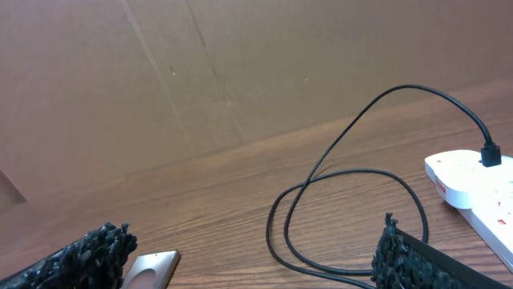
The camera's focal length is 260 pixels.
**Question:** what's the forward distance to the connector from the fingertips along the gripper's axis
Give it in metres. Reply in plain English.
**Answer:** 0.153 metres ahead.

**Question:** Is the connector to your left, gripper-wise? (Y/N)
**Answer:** N

